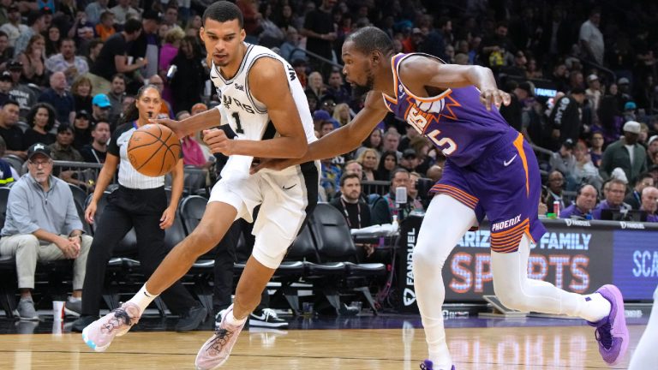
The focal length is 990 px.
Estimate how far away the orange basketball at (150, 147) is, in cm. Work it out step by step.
Opposite edges: (126, 150), (181, 150)
Actual size ≈ 30.6 cm
Apparent size = 181 - 126 = 55 px
Depth = focal length · actual size / apparent size = 990 · 30.6 / 55 = 550.8 cm
